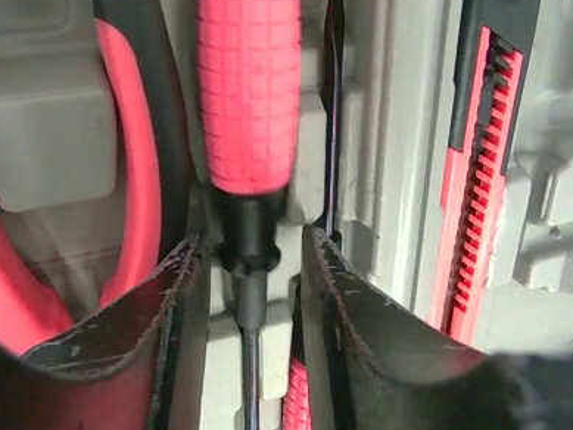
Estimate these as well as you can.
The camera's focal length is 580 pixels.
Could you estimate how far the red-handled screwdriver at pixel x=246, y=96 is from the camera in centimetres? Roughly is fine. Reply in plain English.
Maybe 12 cm.
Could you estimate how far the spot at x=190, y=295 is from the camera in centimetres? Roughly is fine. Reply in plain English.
Maybe 11 cm.
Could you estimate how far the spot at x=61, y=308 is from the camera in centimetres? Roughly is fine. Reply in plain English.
Maybe 14 cm.
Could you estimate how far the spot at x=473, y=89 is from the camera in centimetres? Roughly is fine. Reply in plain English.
Maybe 15 cm.
